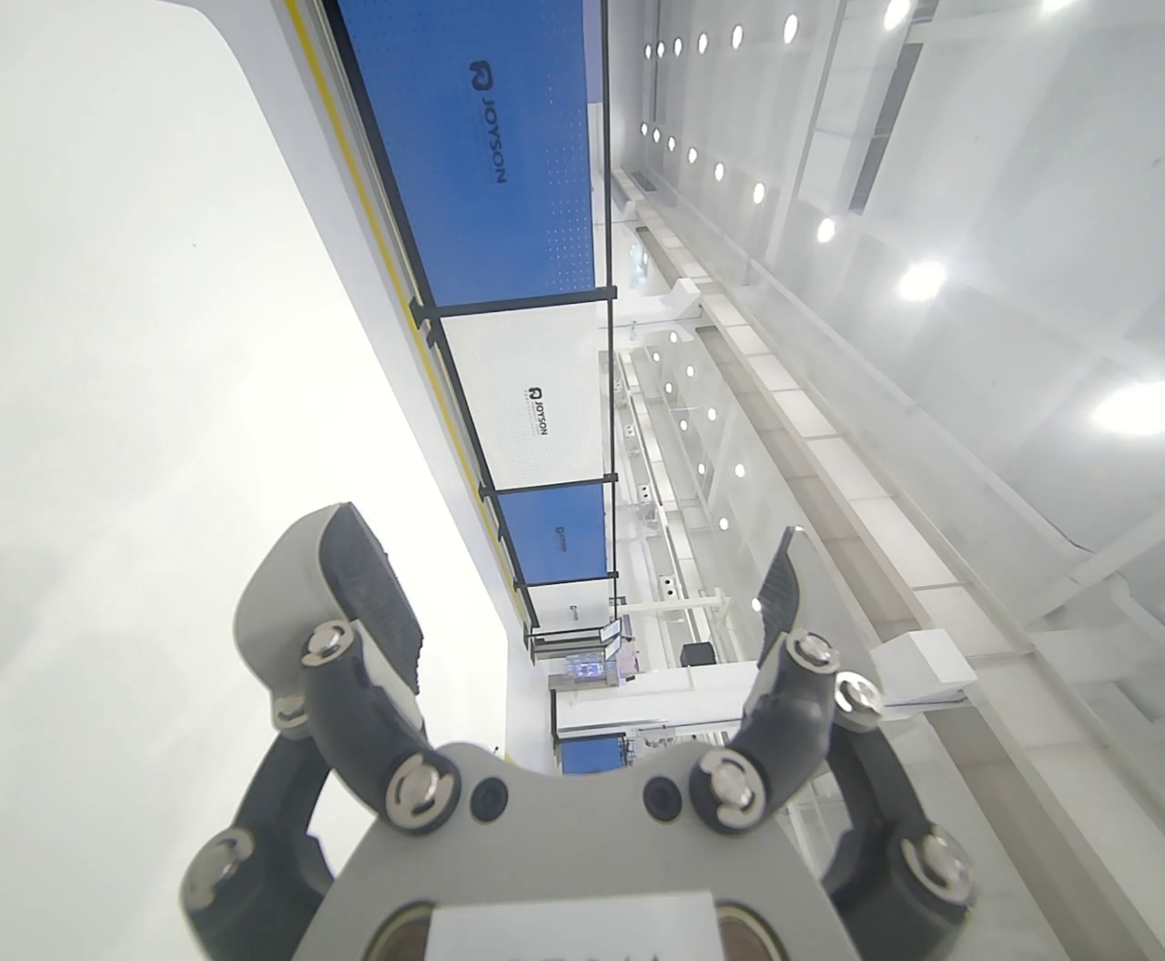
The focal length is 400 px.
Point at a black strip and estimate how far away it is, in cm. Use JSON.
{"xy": [596, 295], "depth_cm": 222.8}
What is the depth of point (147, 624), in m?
0.194
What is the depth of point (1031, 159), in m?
2.874
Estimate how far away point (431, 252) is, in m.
2.053
